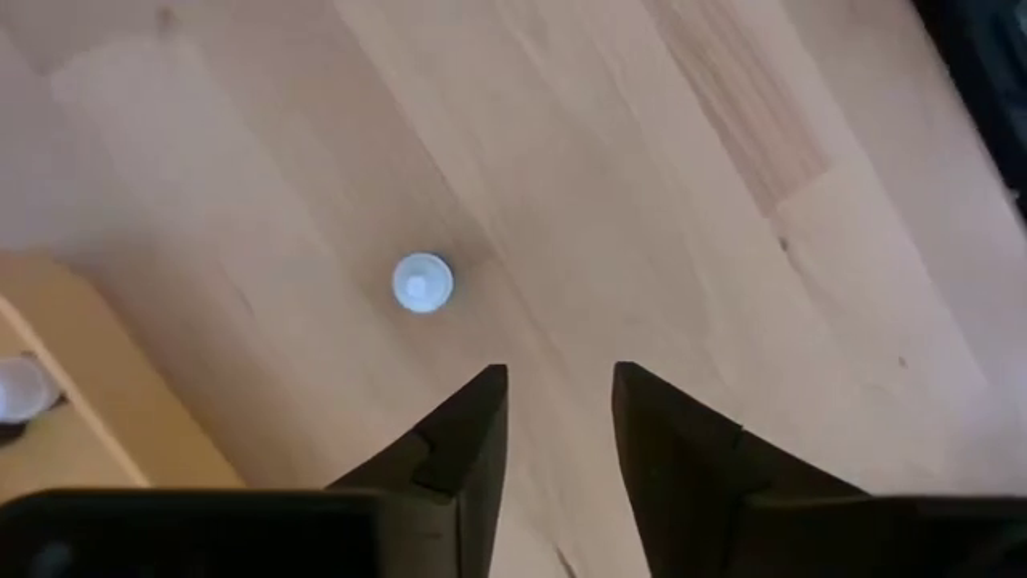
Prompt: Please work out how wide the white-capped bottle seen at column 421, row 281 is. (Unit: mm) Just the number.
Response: 18

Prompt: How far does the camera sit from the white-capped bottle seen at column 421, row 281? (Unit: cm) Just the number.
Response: 15.0

